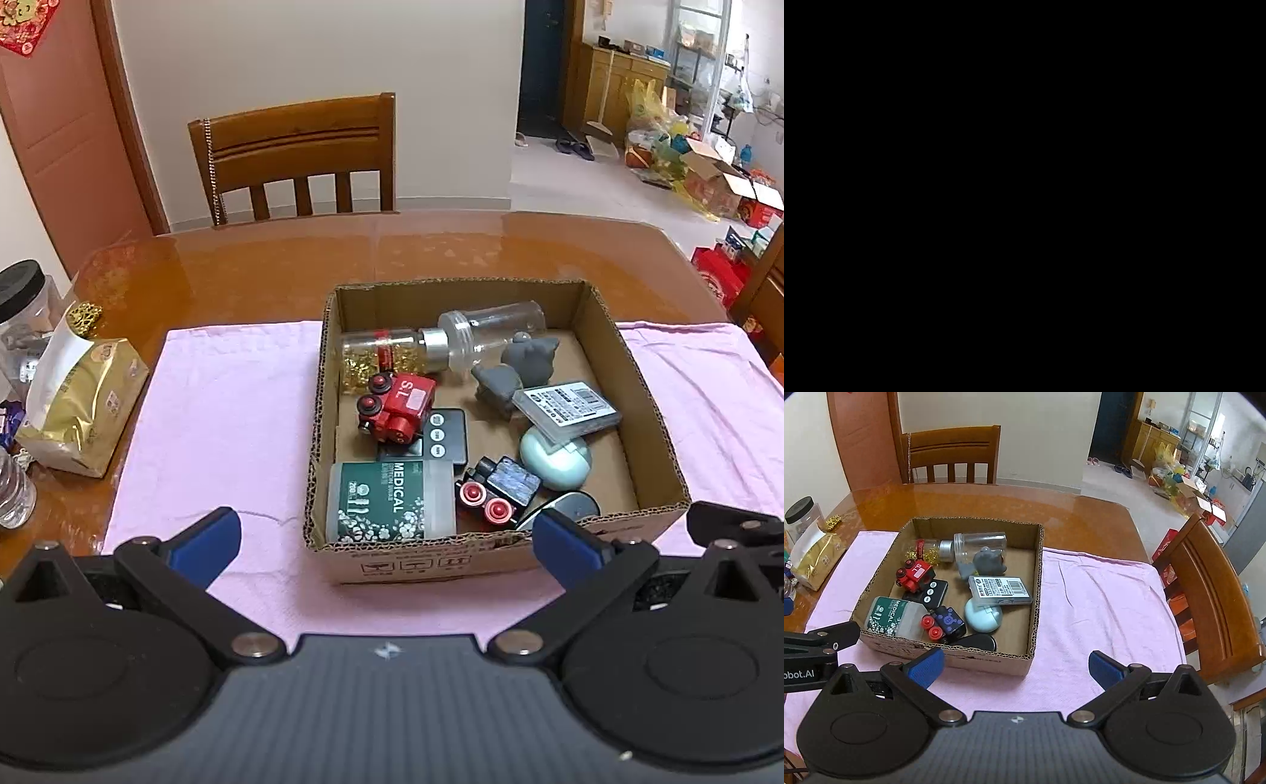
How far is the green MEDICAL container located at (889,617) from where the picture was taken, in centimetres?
27.6 centimetres.
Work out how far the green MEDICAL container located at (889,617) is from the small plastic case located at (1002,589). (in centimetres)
16.9 centimetres.
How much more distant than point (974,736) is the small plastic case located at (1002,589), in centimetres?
28.0 centimetres.
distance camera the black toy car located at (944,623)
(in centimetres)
29.2 centimetres.
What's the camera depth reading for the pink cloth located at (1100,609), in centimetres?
37.1 centimetres.
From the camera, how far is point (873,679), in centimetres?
7.6 centimetres.
